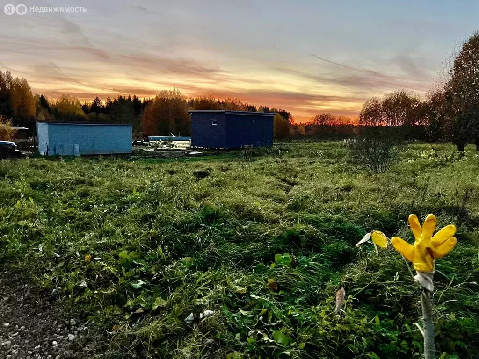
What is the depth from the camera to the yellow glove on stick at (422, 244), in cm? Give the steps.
Opposite edges: (454, 225), (415, 270)
True span across the line of sight ≈ 18.9 cm
Apparent span = √((454 − 415)² + (270 − 225)²) = 60 px
Focal length ≈ 340 px
Depth = focal length × true span ÷ apparent span = 340 × 18.9 ÷ 60 = 107.1 cm
